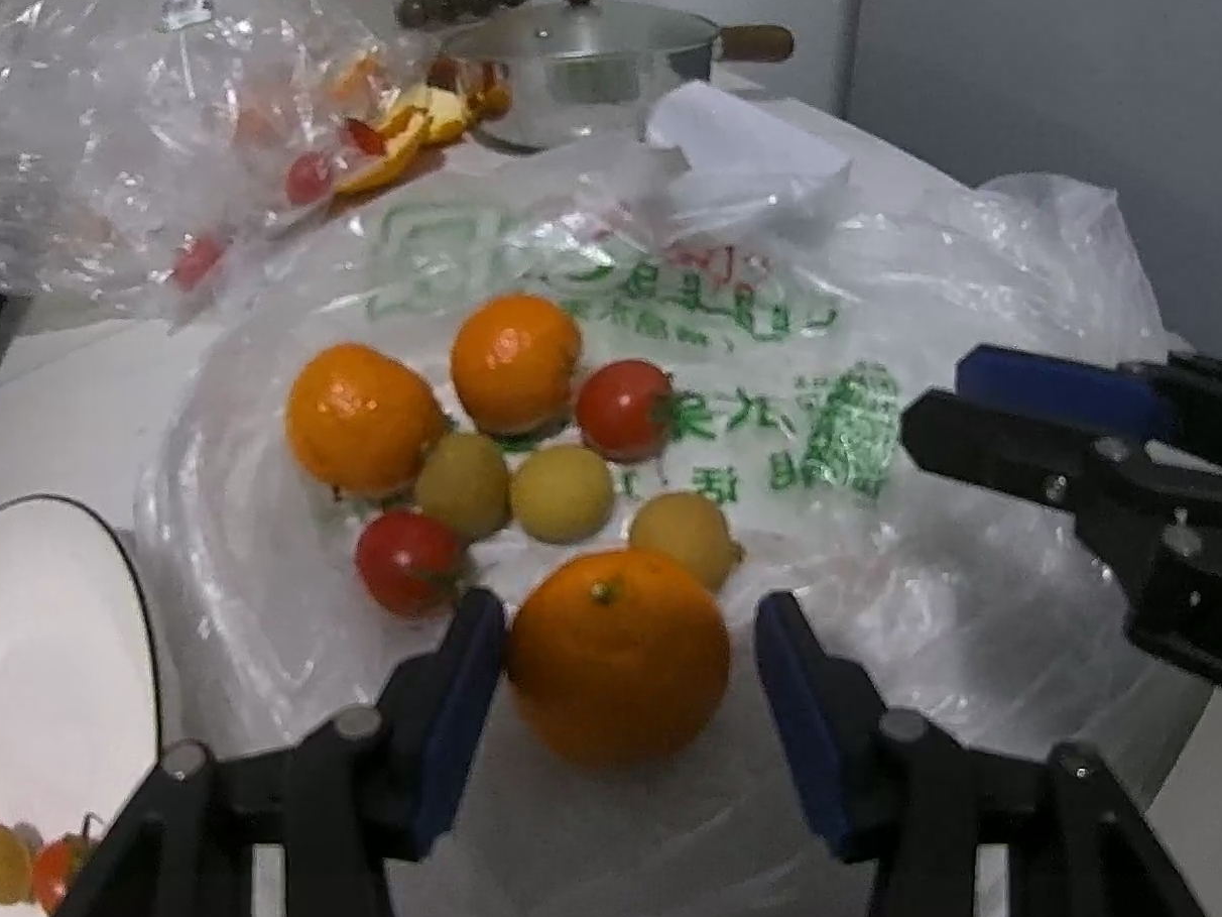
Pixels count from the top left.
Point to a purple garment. There isn't a purple garment in this view.
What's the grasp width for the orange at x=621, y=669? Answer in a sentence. The real-world width of the orange at x=621, y=669 is close to 1.6 inches.
